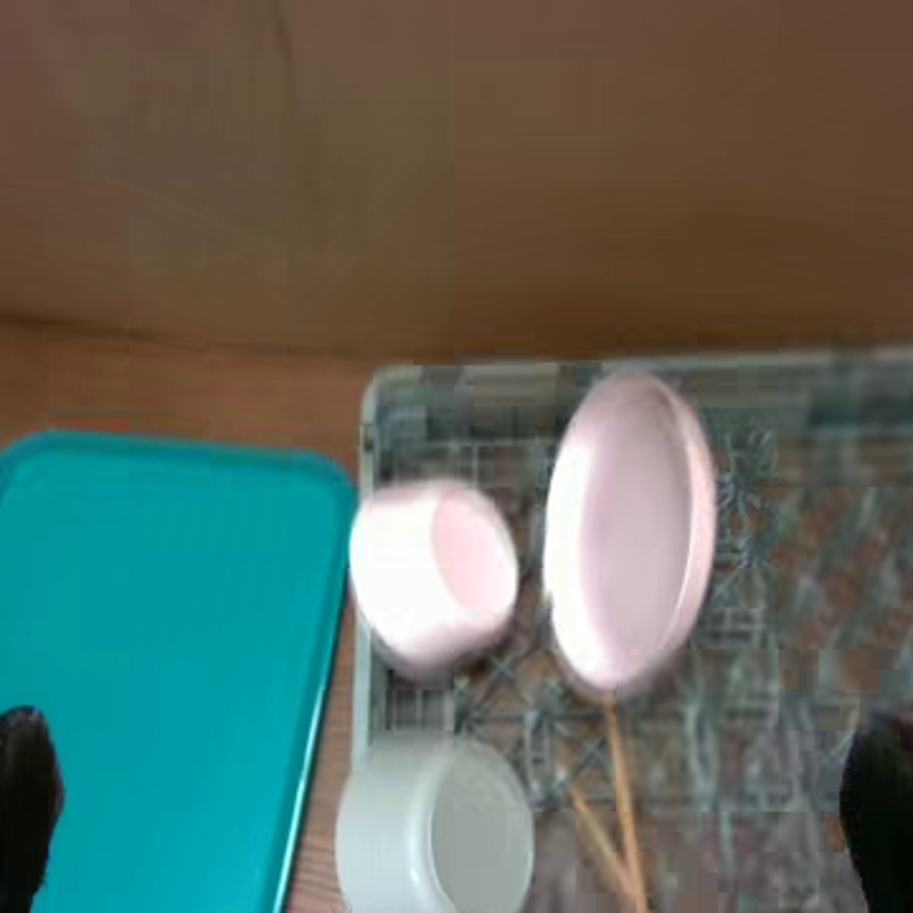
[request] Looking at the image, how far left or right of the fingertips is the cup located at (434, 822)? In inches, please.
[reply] To line the gripper up with the cup located at (434, 822), it needs to move 0.3 inches to the left.
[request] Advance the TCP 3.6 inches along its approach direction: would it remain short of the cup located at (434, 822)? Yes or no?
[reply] yes
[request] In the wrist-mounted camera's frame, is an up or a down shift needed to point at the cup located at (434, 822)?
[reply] In the camera picture, the jaws need to travel toward the cup located at (434, 822) by going down.
